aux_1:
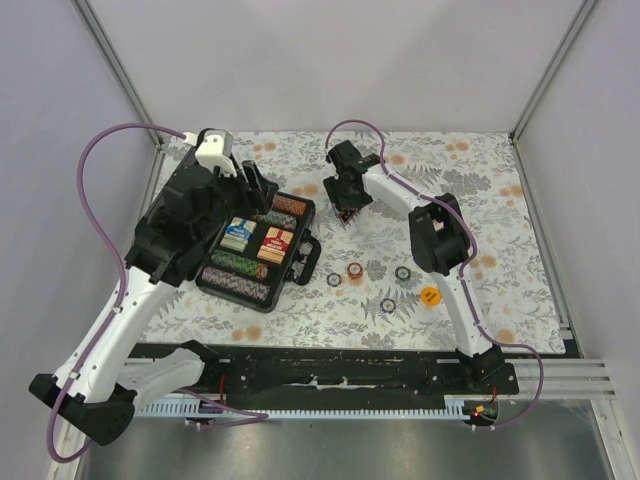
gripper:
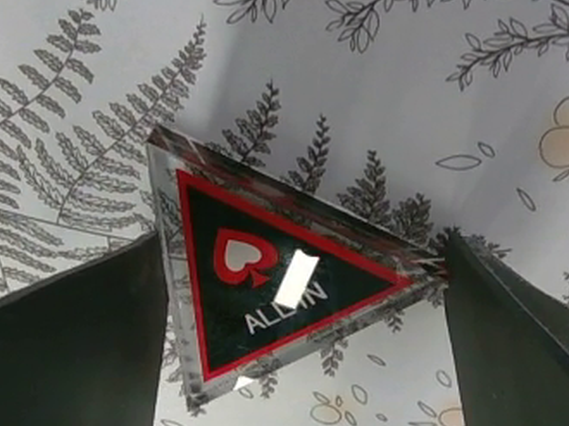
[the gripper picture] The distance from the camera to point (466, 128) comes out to 13.8 cm.
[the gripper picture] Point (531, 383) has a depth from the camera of 8.6 cm.
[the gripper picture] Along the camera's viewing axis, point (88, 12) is 12.9 cm out.
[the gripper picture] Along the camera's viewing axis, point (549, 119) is 13.6 cm out.
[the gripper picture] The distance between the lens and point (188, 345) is 15.8 cm.
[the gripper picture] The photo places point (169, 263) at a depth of 12.1 cm.
